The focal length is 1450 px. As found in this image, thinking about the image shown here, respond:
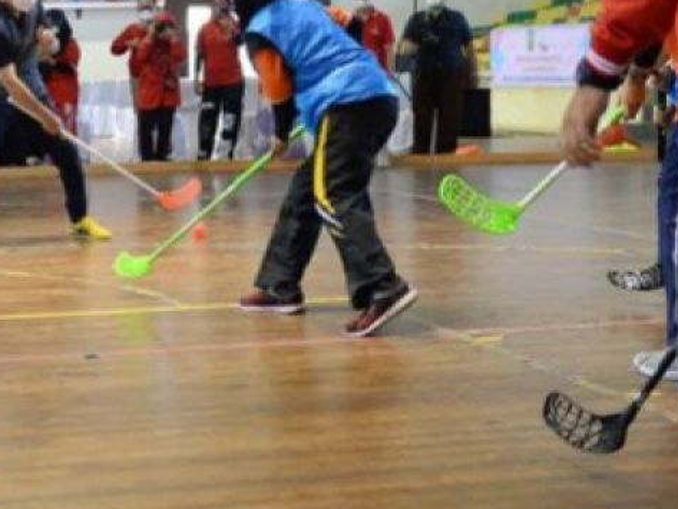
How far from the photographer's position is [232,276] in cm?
667

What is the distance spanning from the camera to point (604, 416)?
11.1 feet

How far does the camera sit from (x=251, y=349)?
483 cm

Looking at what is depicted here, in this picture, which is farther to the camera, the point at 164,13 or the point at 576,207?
the point at 164,13

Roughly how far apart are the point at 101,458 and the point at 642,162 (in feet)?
42.7

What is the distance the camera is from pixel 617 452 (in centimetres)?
350

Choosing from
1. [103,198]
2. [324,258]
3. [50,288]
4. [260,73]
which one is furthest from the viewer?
[103,198]

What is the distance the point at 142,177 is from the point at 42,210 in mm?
4228

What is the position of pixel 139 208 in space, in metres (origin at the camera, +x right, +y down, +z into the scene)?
(-1.45, -0.33, 10.49)

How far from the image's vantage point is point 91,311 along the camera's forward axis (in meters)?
5.62

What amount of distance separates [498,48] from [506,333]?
16965 mm

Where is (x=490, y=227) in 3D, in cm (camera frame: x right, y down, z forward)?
(49, -9, 482)

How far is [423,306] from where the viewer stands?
5.78 meters

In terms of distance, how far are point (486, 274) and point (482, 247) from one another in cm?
107

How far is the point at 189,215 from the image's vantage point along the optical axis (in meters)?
9.88

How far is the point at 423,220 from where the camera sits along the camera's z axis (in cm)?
942

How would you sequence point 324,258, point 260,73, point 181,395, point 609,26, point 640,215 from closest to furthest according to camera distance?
point 609,26, point 181,395, point 260,73, point 324,258, point 640,215

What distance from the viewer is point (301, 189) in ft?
17.8

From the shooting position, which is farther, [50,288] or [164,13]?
[164,13]

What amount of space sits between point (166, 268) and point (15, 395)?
2847 millimetres

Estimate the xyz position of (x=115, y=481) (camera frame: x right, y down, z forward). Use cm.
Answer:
(-49, 50, 322)

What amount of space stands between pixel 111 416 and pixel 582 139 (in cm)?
172
